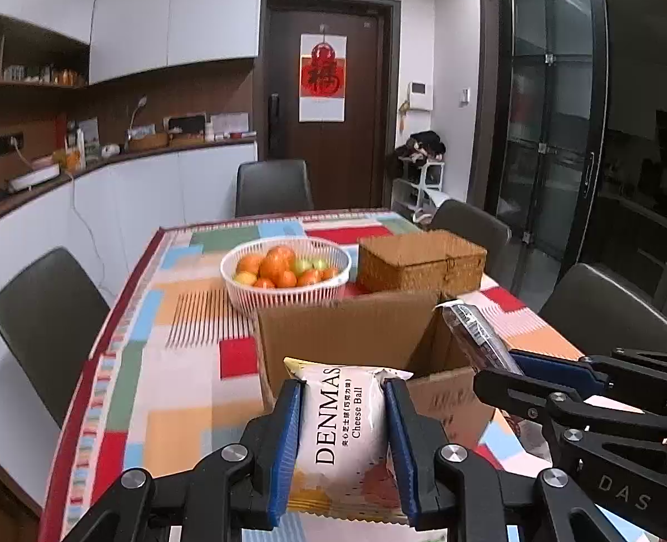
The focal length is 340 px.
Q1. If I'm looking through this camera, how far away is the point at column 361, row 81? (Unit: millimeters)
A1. It's 2274 millimeters away.

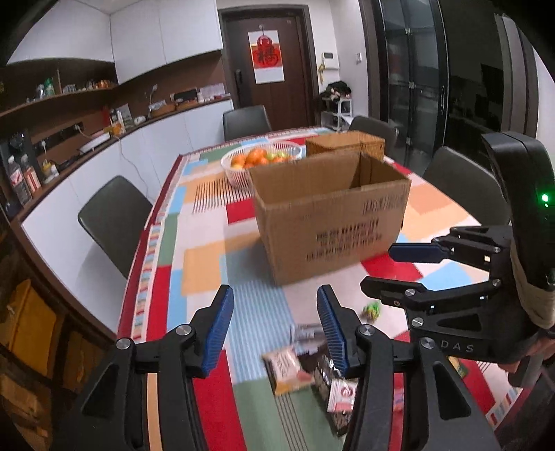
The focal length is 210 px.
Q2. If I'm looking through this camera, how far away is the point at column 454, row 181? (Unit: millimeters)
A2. It's 519 millimeters away.

